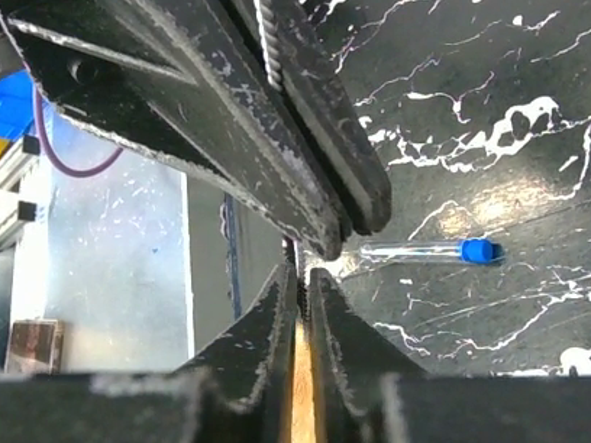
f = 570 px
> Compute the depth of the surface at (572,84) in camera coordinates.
around 28.6 cm
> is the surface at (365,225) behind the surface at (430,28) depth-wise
no
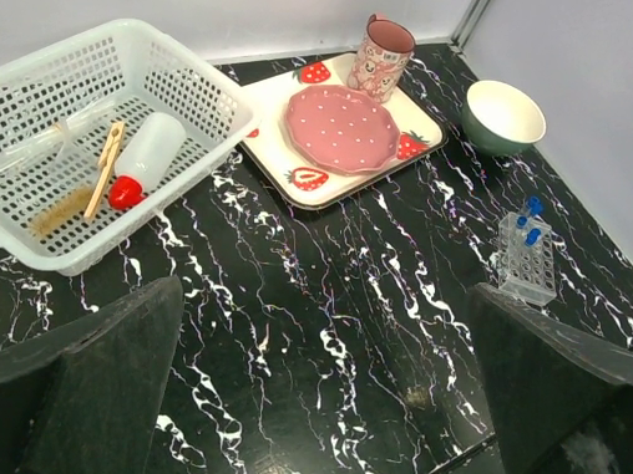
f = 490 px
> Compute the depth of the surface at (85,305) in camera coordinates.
around 56.6 cm
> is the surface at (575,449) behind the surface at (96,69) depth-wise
no
